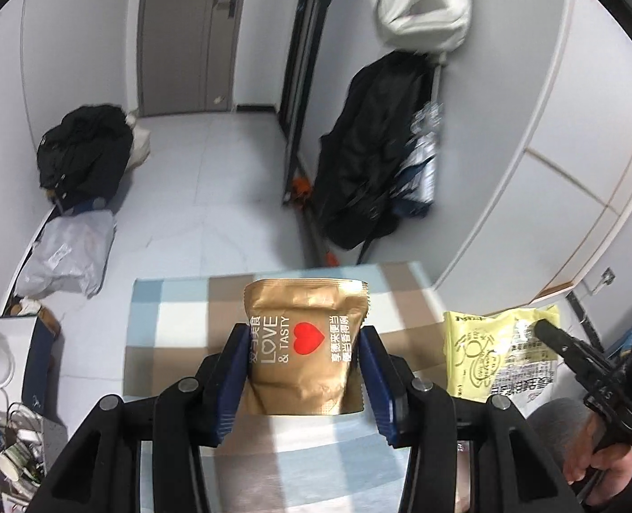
Prompt: What's the camera's distance to the crinkled tan foil snack pouch at (305,340), in cm? No need to be exact.
Response: 11 cm.

Prompt: At what distance from the camera does the blue-and-brown checked bench at (168,318) appear, in cm? No need to be exact.
Response: I'd say 29 cm.

Prompt: So how far away from us is the spot at (380,201) in this picture, in cm? No need to be exact.
Response: I'd estimate 53 cm.

Prompt: I'm checking: the spot at (406,270) further than 56 cm from the camera? Yes or no?
Response: no

Prompt: Is the spot at (411,270) less than 100 cm from the camera? Yes or no?
Response: yes

Prompt: How far is the spot at (265,427) from where the picture was taken, in cm? No need to be exact.
Response: Maybe 23 cm.

